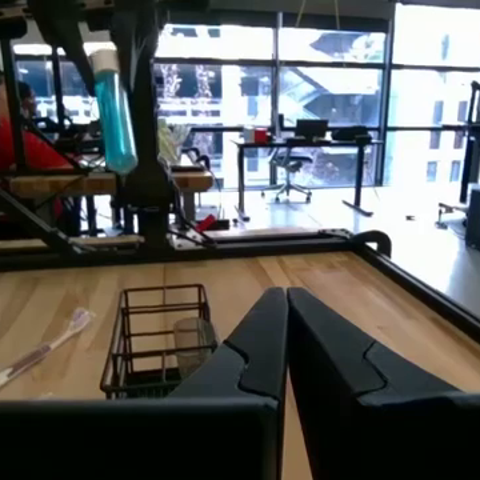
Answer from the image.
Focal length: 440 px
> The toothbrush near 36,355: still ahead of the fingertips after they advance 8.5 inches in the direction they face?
yep
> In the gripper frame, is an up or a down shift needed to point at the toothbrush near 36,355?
down
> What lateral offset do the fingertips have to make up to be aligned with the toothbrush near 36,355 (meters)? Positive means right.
-0.241
